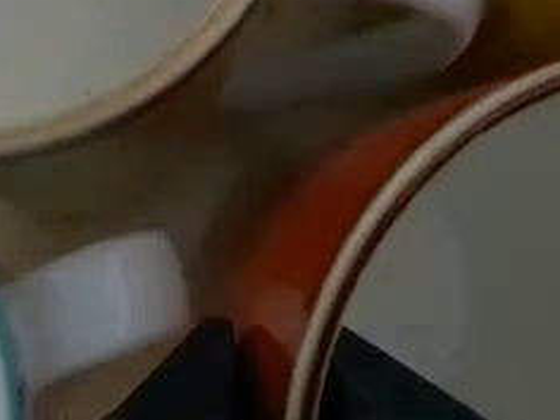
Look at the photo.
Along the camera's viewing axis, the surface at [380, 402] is 80 mm out.
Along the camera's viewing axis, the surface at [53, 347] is 109 mm out.
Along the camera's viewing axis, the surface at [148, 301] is 114 mm out.
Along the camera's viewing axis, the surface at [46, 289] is 110 mm out.
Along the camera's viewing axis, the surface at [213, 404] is 78 mm out.
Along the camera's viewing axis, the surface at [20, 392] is 101 mm out.
